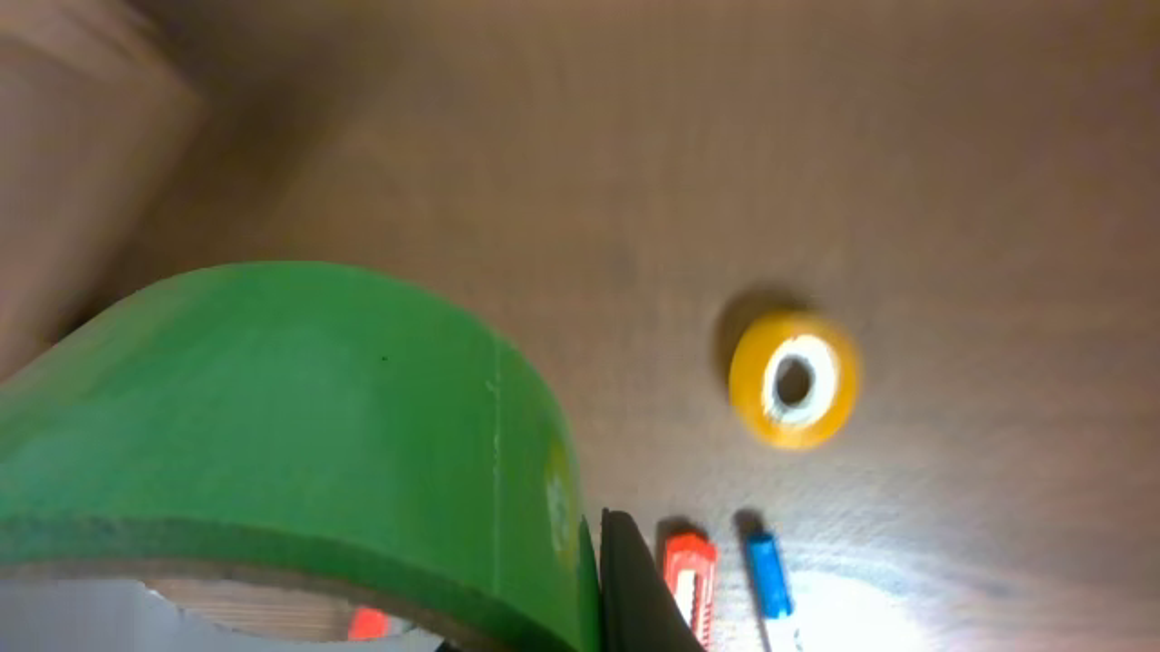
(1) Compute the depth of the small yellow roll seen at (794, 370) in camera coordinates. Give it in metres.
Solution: 0.270 metres
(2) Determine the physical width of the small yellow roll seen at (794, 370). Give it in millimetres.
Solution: 55 millimetres
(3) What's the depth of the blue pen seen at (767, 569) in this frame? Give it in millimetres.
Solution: 269 millimetres
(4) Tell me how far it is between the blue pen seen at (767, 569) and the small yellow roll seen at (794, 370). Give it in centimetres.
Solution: 9.2 centimetres
